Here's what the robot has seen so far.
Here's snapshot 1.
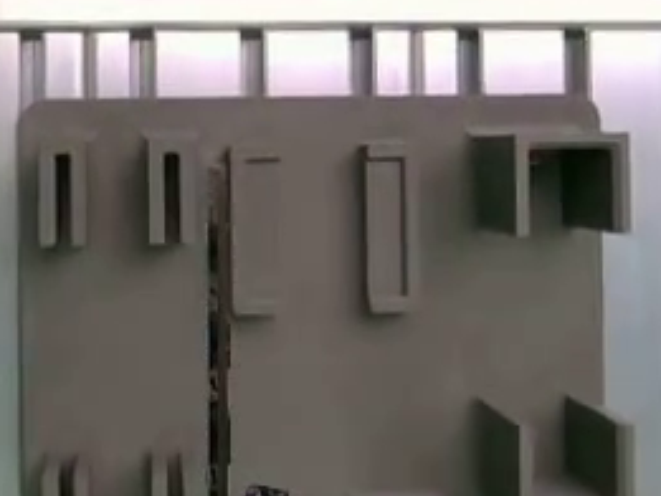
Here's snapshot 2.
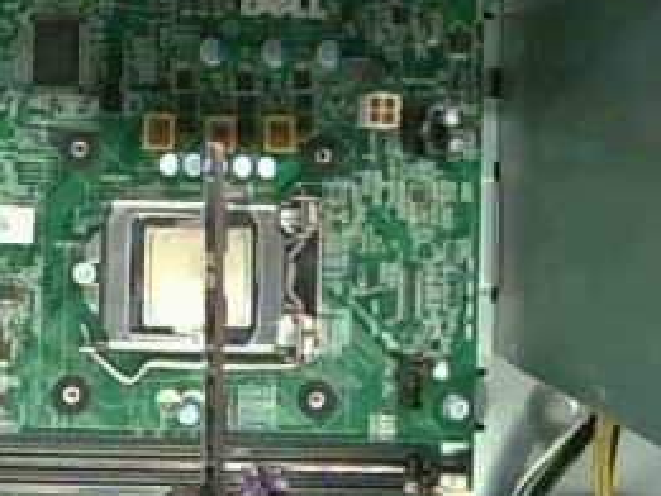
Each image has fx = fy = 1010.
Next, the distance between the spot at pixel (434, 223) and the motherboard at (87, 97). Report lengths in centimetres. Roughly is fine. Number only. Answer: 11
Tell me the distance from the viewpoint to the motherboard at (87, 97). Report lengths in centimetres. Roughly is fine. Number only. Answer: 30
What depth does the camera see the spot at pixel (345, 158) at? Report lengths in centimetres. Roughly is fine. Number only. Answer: 32
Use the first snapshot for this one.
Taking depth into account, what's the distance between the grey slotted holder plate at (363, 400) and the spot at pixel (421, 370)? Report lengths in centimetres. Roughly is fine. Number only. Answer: 2
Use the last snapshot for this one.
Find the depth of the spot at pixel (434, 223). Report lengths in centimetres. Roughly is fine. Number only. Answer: 32
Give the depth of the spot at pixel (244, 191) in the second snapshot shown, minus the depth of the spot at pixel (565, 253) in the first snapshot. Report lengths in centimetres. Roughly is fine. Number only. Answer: -7
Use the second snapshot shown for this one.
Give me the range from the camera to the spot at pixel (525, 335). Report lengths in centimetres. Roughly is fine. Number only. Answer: 32
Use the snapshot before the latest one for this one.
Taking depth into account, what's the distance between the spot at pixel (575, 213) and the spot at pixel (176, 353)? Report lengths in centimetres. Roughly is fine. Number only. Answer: 15
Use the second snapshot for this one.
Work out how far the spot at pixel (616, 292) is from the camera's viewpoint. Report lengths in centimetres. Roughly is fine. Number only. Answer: 26
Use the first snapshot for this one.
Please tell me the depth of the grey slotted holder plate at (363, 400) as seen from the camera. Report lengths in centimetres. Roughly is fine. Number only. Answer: 37
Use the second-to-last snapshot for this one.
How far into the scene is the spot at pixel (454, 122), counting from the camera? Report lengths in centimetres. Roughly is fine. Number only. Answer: 37
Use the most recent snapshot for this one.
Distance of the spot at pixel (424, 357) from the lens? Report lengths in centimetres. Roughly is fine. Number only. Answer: 32
